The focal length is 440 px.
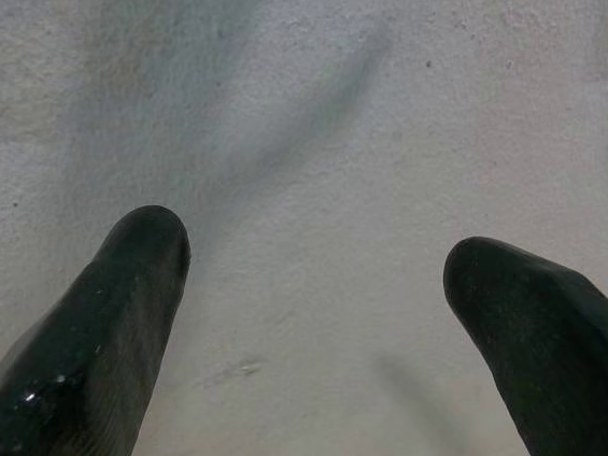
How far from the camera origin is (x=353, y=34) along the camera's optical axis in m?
0.15

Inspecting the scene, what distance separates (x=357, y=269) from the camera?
0.724 ft

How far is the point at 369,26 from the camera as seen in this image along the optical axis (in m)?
0.15

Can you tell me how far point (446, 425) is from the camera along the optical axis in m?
0.34

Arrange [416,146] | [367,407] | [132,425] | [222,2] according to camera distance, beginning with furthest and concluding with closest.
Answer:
[367,407] → [416,146] → [222,2] → [132,425]

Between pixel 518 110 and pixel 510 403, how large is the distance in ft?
0.51

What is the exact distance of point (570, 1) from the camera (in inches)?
7.06

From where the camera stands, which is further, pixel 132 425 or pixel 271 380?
pixel 271 380

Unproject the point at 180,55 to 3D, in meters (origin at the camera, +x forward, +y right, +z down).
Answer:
(0.134, -0.039, -0.054)

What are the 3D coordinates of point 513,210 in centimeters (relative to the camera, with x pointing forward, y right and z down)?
(23.8, 11.3, -1.0)

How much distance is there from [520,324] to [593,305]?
0.01m

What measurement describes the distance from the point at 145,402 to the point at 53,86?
0.322 feet

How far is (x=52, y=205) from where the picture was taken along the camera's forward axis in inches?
5.69

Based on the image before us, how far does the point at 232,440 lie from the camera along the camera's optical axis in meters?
0.26

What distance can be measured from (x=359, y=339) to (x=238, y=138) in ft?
0.48

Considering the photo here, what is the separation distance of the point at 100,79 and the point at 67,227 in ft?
0.18

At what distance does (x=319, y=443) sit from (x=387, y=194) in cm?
18.7

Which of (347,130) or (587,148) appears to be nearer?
(347,130)

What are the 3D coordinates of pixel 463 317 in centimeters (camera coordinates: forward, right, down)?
(10.1, 3.6, 2.0)

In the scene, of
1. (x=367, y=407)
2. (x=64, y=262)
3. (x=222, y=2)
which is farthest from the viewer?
(x=367, y=407)

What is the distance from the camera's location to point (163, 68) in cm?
13.4

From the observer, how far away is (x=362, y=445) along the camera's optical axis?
315 millimetres

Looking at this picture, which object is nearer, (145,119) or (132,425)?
(132,425)
